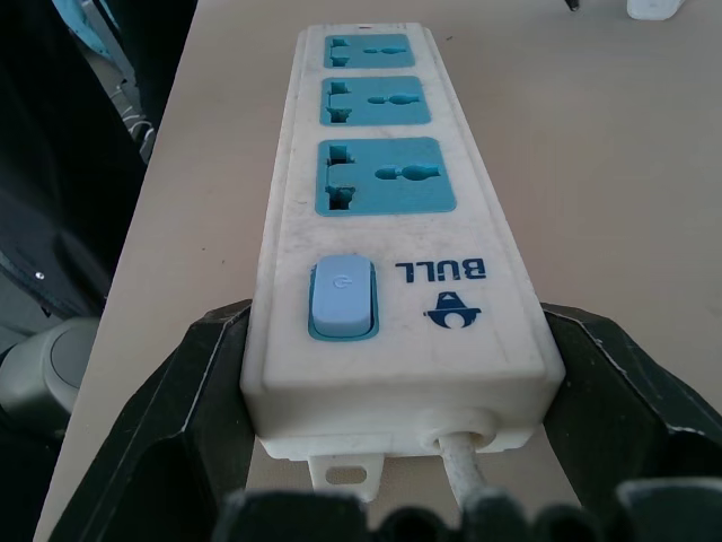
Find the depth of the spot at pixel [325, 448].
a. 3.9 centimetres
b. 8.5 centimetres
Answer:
b
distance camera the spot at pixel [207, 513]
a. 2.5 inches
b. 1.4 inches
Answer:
a
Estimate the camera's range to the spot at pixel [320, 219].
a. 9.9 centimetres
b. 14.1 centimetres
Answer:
a
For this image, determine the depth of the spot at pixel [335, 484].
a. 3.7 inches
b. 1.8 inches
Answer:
a
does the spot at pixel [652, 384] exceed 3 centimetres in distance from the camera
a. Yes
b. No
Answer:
a
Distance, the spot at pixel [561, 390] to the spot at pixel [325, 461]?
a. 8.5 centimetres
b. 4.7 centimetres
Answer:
b
